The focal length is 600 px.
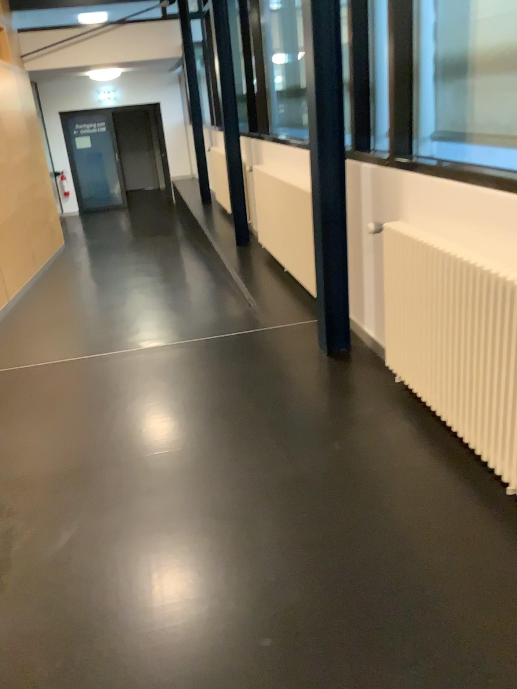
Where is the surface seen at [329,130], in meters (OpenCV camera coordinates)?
(0.37, -1.12, 3.12)

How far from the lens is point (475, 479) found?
2285mm

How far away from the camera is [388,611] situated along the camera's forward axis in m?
1.75

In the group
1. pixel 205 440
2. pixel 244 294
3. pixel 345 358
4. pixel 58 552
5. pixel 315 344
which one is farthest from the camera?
pixel 244 294

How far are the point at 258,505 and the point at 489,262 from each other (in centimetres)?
122

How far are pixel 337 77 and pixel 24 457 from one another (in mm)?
2457

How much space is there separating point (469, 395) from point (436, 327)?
13.6 inches

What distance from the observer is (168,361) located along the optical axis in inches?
142

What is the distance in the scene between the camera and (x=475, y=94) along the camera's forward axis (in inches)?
99.3

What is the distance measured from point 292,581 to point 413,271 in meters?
1.44

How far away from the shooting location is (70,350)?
395cm

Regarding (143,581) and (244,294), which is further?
(244,294)

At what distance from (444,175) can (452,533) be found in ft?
4.62

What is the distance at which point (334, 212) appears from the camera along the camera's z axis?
3279mm

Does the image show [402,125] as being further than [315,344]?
No

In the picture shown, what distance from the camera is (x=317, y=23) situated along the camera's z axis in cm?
292

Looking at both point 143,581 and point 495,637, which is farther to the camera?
point 143,581

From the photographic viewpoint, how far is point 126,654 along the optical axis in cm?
171

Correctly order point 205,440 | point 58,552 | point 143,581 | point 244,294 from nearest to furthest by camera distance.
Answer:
point 143,581, point 58,552, point 205,440, point 244,294

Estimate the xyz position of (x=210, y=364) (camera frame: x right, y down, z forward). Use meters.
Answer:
(-0.28, 0.12, 3.52)

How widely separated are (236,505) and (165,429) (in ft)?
2.33

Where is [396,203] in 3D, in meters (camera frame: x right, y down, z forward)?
(0.69, -0.70, 2.95)

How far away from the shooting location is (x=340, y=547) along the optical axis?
2019 millimetres
